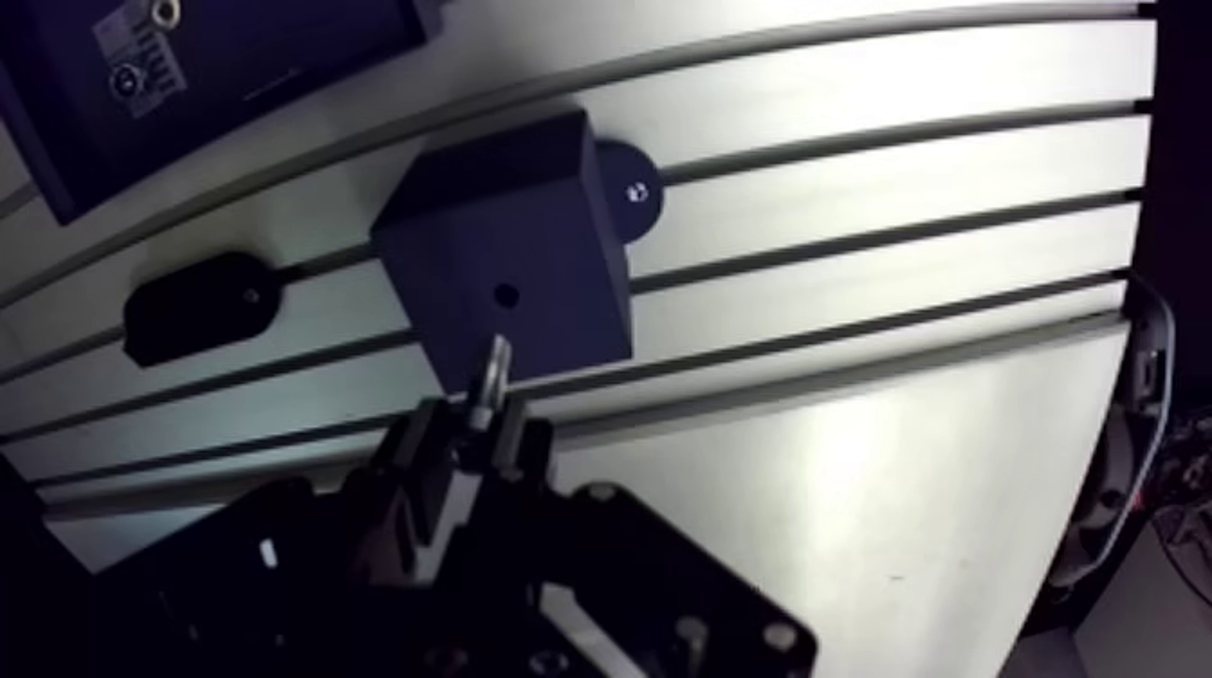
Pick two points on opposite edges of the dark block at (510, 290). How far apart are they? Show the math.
Actual size: about 9.5 cm
Edges: (470, 142), (533, 376)
Apparent size = sqrt((533 - 470)^2 + (376 - 142)^2) = 242 px
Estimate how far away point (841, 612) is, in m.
0.472
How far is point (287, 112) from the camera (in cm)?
26.0
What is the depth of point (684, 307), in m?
0.323
